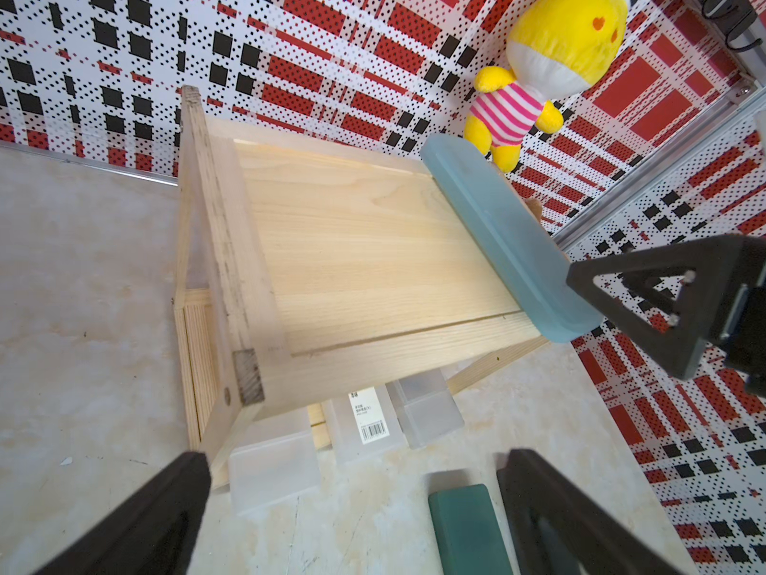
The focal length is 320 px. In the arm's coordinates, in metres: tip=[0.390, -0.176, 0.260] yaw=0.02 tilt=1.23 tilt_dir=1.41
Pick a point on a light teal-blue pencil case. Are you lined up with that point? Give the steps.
Light teal-blue pencil case: at (503, 238)
Where the gripper would land if lowered straight down: (223, 543)
Gap right in the image ≈ 0.145 m
Gap up in the image ≈ 0.179 m
Image right, in the arm's axes = (cos(yaw), sin(yaw)) = (cos(0.02), sin(0.02)) = (1.000, 0.020)
Image up, in the arm's axes = (-sin(yaw), cos(yaw)) = (-0.020, 1.000)
Move = gap right × image right + gap up × image up = 0.145 × (1.000, 0.020) + 0.179 × (-0.020, 1.000) = (0.141, 0.182) m
Target = tip + move = (0.390, -0.176) + (0.141, 0.182) = (0.531, 0.006) m
Distance to move = √(0.141² + 0.182²) = 0.230 m
Lined up (within 0.02 m)? 0.230 ≥ 0.02, so no
